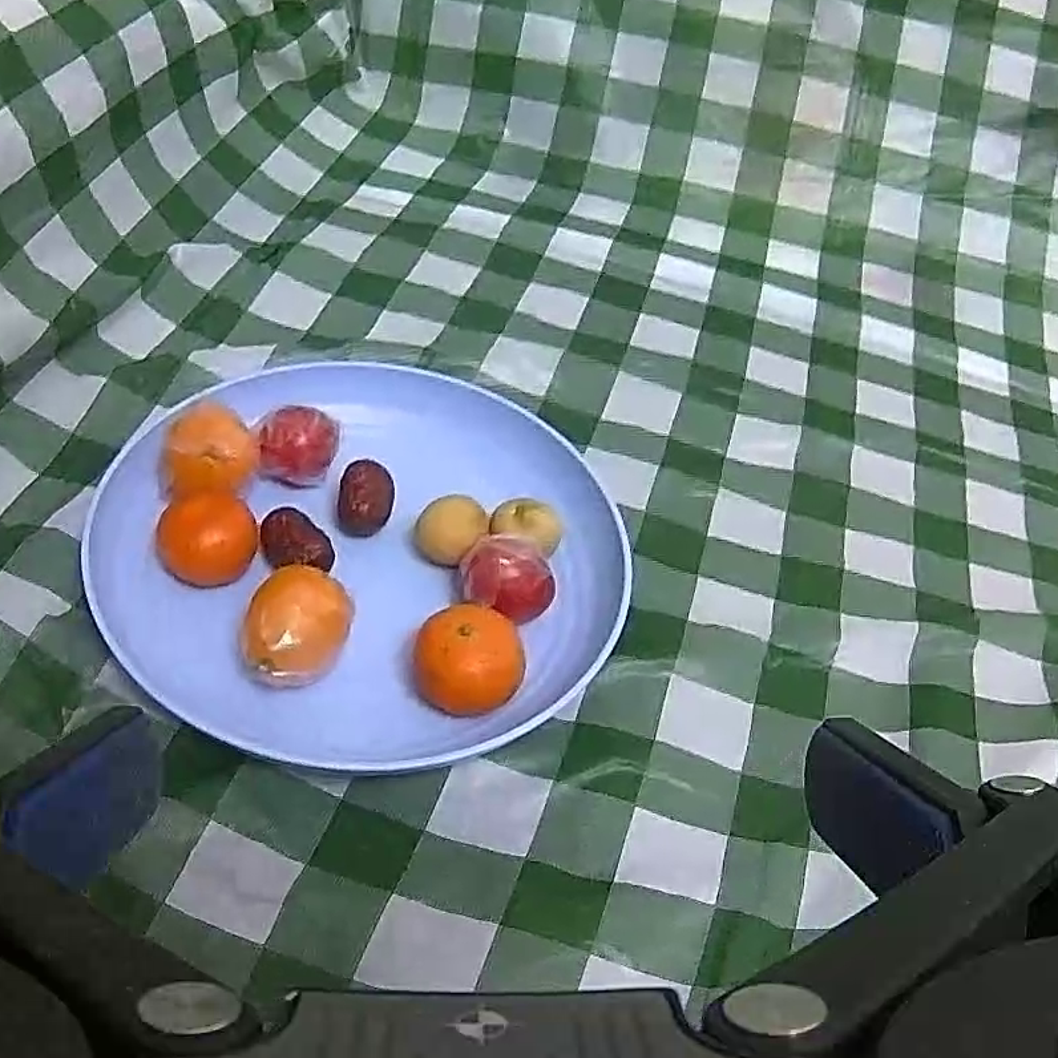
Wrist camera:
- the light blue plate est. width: 198 millimetres
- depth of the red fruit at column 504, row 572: 341 millimetres
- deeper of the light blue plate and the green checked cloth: the green checked cloth
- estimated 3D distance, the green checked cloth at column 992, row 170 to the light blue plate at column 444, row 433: 395 millimetres
